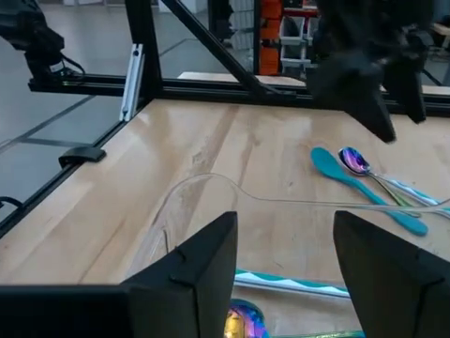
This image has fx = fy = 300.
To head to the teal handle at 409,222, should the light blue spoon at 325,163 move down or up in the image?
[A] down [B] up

[A]

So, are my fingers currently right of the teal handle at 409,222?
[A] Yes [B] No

[B]

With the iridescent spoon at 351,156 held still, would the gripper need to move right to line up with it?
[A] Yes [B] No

[A]

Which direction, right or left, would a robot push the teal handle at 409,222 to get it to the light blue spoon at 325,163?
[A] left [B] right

[A]

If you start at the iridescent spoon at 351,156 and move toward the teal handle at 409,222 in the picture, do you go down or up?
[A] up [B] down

[B]

